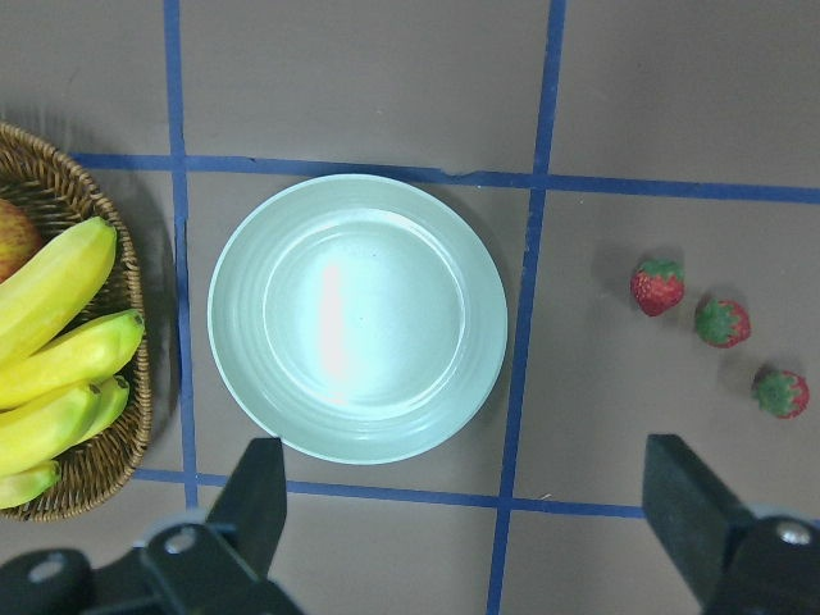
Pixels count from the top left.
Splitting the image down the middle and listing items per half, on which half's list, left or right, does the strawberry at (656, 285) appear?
right
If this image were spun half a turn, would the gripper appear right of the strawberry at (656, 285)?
yes
